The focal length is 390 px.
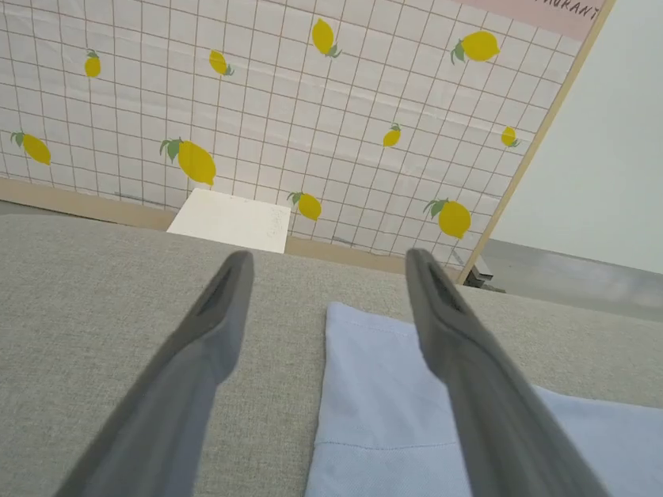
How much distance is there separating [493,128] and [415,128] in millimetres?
160

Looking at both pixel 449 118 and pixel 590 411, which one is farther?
pixel 449 118

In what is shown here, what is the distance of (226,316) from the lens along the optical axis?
86mm

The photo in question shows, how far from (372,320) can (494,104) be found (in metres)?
0.631

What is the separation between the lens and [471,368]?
0.237ft

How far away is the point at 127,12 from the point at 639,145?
4.065ft

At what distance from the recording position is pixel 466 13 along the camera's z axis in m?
0.668

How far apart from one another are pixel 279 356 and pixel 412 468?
0.105 meters

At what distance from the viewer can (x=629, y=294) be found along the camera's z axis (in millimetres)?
1182

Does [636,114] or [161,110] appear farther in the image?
[636,114]

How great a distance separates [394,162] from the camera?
0.823m

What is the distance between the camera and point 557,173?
1.052m

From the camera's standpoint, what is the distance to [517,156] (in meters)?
0.824

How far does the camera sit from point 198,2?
0.637 metres

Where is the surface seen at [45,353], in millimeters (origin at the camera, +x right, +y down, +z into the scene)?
(-173, 64, 225)

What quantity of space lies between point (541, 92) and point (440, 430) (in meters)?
0.743

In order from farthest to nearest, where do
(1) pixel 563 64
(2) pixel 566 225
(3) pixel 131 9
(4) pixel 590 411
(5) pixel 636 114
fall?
1. (2) pixel 566 225
2. (5) pixel 636 114
3. (1) pixel 563 64
4. (3) pixel 131 9
5. (4) pixel 590 411

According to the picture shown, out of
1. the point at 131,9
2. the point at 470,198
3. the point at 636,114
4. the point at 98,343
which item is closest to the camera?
the point at 98,343

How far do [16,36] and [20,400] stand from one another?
2.549ft

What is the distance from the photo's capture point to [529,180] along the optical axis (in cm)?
105.5

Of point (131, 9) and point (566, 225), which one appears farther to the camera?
point (566, 225)

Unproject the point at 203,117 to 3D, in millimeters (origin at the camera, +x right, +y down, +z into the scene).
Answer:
(-256, -266, 755)

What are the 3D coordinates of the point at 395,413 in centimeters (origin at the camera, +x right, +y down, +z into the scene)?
(4.0, 10.4, 24.7)
